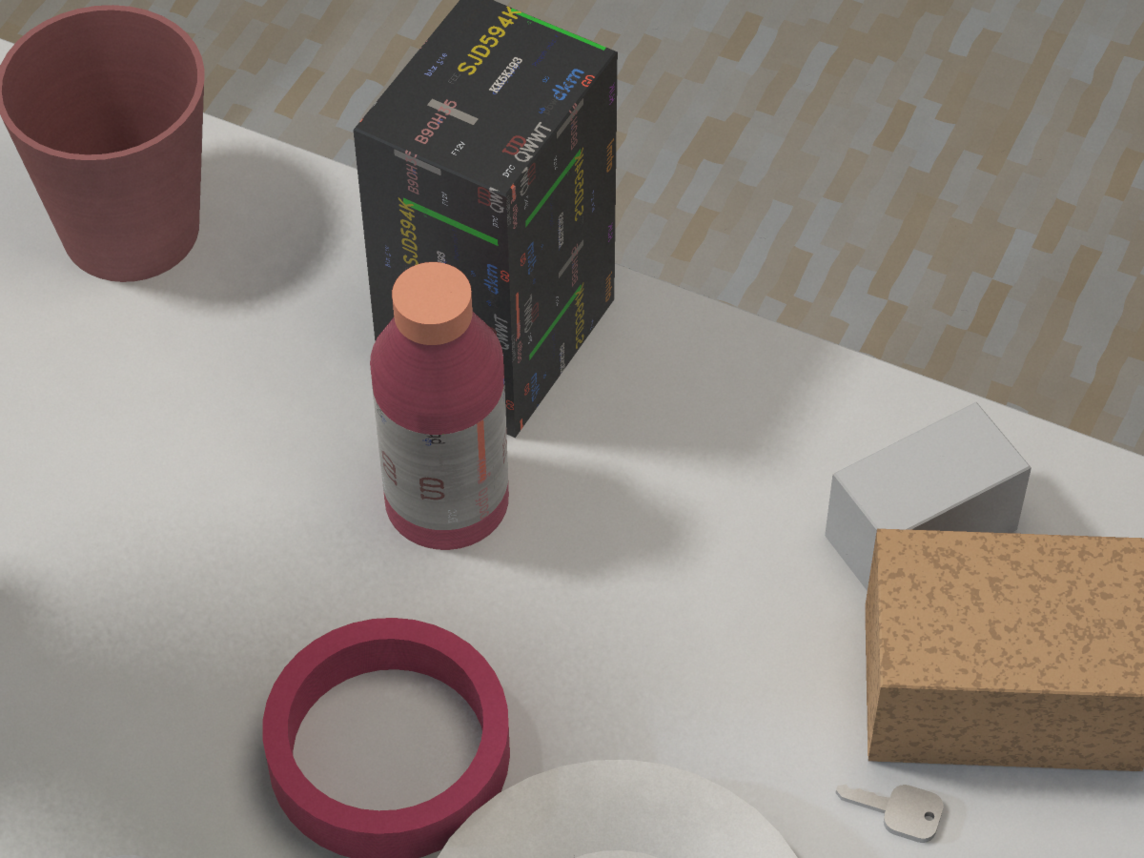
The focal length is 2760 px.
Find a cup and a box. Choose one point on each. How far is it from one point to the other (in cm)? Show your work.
Cup: pixel (109, 108), depth ≈ 122.9 cm
Box: pixel (929, 486), depth ≈ 110.5 cm
Offset in the image plane ≈ 38.6 cm
Depth offset = 122.9 - 110.5 = 12.4 cm
Total distance = √(offset in the image plane² + depth offset²) = √(38.6² + 12.4²) = 40.5 cm
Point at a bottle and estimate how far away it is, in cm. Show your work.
Pixel: (440, 412)
Edge pixels: (374, 409), (505, 402)
Apparent span = √((505 - 374)² + (409 - 402)²) = 131 px
Real span ≈ 5.1 cm
Depth = focal length × real span / apparent span = 2760 × 5.1 / 131 = 107.5 cm
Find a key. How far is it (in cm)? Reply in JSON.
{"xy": [901, 809], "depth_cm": 107.0}
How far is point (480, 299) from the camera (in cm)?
111.0
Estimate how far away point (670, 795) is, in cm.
106.4
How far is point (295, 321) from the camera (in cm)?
121.4
